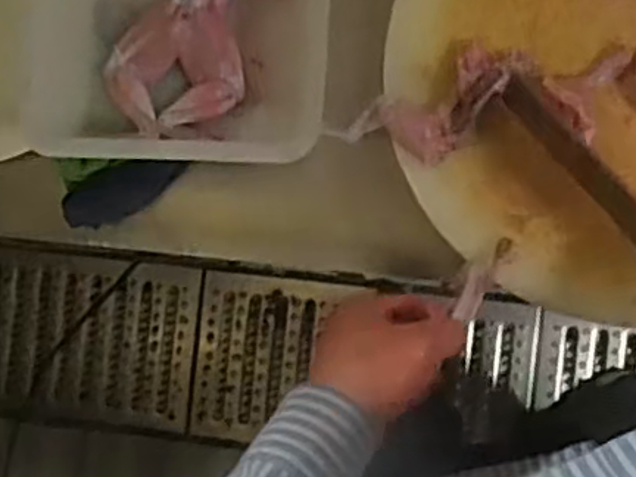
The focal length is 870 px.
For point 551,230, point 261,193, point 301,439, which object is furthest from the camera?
point 261,193

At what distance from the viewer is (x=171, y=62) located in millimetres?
714

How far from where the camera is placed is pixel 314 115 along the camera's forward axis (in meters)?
0.62

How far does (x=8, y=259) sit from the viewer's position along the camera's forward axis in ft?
5.14

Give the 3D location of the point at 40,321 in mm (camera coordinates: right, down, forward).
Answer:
(-503, 151, 1559)

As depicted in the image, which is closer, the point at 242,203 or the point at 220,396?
the point at 242,203

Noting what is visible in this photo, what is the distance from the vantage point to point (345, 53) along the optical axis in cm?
80.7

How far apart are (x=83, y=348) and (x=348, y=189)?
96.0 centimetres

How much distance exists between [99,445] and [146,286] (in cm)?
29.2

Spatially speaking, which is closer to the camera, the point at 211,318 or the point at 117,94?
the point at 117,94

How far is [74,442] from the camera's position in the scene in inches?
59.80

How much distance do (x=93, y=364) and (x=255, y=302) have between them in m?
0.31

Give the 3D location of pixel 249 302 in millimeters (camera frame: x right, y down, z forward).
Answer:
(-120, 111, 1504)

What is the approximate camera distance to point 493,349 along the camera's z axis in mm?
1430

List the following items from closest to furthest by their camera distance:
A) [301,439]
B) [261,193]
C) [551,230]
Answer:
[301,439]
[551,230]
[261,193]

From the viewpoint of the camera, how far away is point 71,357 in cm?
154.5

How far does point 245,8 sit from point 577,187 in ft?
0.98

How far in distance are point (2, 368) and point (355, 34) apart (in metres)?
1.05

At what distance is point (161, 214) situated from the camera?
2.464ft

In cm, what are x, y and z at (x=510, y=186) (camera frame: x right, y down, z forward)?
(14.6, -4.0, 67.2)

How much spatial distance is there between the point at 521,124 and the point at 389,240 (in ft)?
0.47

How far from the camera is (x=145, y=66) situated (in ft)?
2.33

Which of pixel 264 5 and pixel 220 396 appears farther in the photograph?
pixel 220 396
